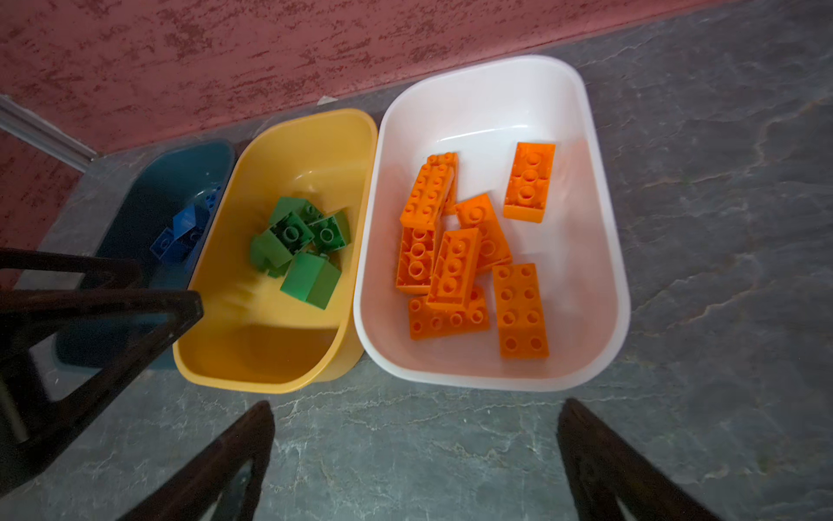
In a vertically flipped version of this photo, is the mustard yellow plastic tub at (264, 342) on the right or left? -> left
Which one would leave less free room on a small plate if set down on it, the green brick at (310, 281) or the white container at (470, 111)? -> the white container
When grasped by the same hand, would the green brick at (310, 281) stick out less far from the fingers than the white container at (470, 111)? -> yes
